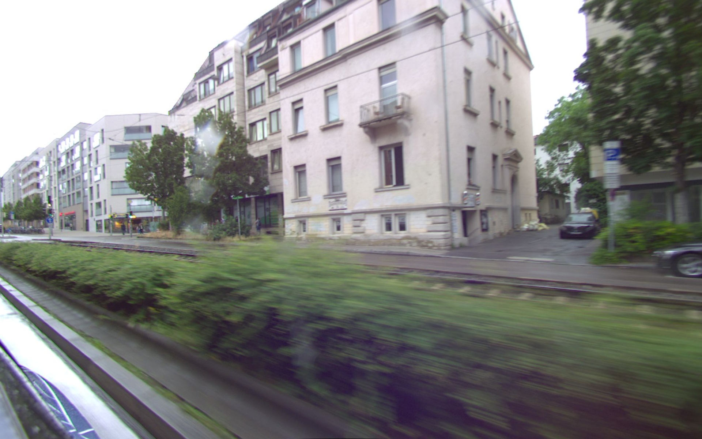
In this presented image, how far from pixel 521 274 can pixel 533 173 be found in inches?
929

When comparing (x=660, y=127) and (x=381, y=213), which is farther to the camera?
(x=381, y=213)

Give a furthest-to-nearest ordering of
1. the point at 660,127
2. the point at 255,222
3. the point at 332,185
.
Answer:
the point at 255,222, the point at 332,185, the point at 660,127

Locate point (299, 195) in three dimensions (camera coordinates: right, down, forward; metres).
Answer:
(-3.19, -1.52, 25.12)

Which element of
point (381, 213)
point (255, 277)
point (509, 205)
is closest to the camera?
point (255, 277)

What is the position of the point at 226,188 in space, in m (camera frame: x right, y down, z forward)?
(-8.82, -2.16, 27.01)

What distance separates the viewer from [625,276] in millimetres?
10184

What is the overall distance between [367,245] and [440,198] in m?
4.99

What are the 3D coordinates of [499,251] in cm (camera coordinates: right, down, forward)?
(741, 154, 1758)

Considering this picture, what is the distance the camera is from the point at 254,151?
3357 centimetres

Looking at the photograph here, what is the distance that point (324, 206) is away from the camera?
23120 millimetres

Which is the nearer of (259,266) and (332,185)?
(259,266)

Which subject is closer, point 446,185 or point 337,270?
point 337,270

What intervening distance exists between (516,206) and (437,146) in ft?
40.1

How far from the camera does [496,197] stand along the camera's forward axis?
2348 centimetres

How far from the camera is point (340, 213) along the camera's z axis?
72.5ft

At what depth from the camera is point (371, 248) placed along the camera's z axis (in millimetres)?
20374

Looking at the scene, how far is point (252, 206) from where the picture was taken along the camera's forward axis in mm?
34643

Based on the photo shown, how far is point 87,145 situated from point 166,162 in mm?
44222

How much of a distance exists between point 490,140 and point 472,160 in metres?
2.89

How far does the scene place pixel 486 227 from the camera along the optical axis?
21.9 m

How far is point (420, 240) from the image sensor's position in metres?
18.3

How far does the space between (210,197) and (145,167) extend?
459 inches
